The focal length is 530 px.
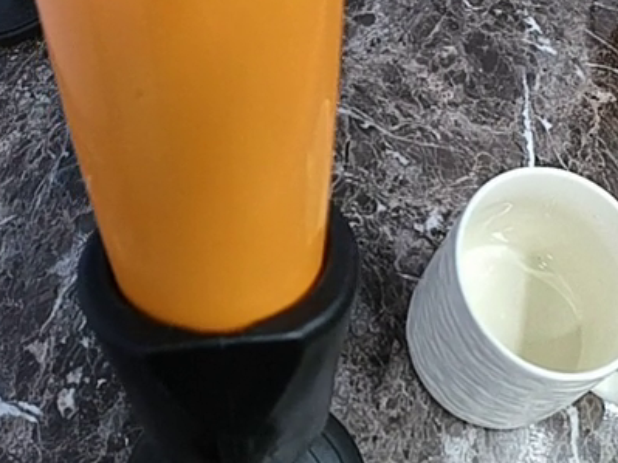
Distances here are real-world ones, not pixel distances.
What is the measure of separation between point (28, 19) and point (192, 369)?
438 millimetres

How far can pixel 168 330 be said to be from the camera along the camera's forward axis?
0.066 m

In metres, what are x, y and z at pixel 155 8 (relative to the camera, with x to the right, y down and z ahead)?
(-0.013, -0.019, 0.041)

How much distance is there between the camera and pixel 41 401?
25.2cm

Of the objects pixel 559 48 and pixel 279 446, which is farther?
pixel 559 48

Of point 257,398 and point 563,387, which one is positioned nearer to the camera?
point 257,398

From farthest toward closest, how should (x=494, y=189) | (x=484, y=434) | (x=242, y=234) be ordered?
(x=484, y=434) > (x=494, y=189) > (x=242, y=234)

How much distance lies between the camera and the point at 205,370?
0.067 metres

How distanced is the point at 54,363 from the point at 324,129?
0.262 meters

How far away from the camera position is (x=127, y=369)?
0.069m

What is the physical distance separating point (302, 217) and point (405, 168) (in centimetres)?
26.1

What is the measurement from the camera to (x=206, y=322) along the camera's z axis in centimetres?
6.5

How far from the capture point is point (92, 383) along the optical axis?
258mm

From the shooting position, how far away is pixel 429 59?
35.7cm

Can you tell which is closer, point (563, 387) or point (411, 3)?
point (563, 387)

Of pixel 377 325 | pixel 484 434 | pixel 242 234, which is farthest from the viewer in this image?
pixel 377 325

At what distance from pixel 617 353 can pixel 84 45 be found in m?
0.210

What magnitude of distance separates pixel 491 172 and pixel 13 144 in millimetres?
325

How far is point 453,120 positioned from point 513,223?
10.6 centimetres

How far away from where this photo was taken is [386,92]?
34.4 cm

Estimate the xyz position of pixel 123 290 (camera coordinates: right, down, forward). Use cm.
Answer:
(-2.5, 0.8, 6.8)

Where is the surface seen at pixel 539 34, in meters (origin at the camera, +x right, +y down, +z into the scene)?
(0.182, -0.149, 0.369)

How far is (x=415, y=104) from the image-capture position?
1.107ft
